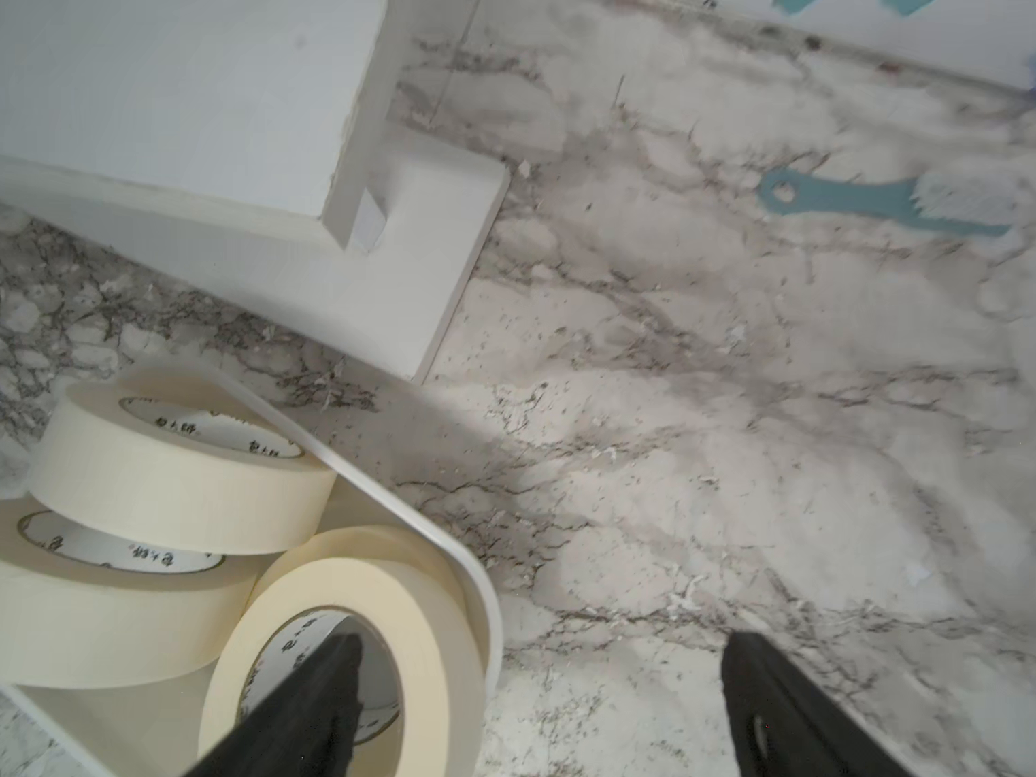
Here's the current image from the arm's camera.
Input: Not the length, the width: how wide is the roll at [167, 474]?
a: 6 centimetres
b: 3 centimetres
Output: a
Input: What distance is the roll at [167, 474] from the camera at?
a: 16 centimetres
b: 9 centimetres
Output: a
